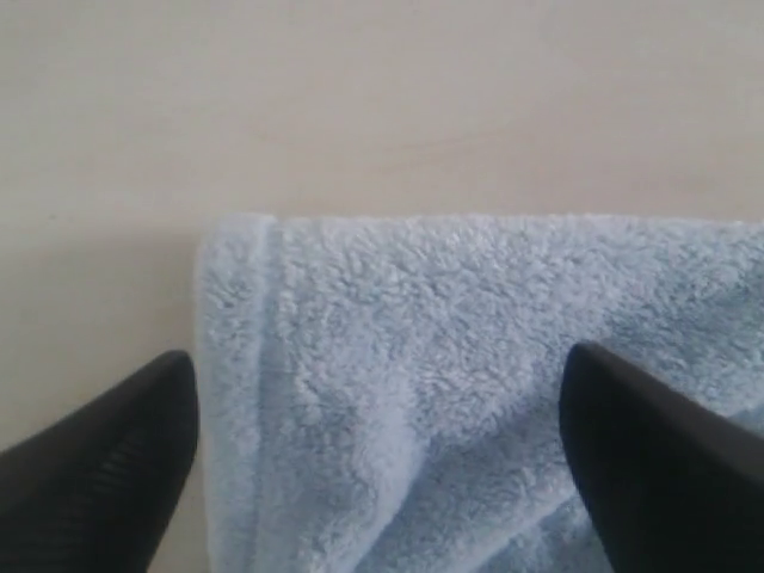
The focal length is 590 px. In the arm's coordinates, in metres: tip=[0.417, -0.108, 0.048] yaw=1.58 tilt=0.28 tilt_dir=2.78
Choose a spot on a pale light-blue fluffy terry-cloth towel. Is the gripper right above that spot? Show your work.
Pale light-blue fluffy terry-cloth towel: at (380, 357)
Spot straight below the gripper: (371, 362)
Gap right in the picture ≈ 0.003 m
Gap up in the picture ≈ 0.001 m
Picture right, in the arm's axes = (cos(yaw), sin(yaw)) = (cos(1.58), sin(1.58)) = (-0.009, 1.000)
Picture up, in the arm's axes = (-sin(yaw), cos(yaw)) = (-1.000, -0.009)
Move = gap right × picture right + gap up × picture up = 0.003 × (-0.009, 1.000) + 0.001 × (-1.000, -0.009) = (-0.001, 0.003) m
New position = tip + move = (0.417, -0.108) + (-0.001, 0.003) = (0.416, -0.105) m
Length of the move = √((-0.001)² + 0.003²) = 0.003 m
Lined up (within 0.02 m)? 0.003 < 0.02, so yes
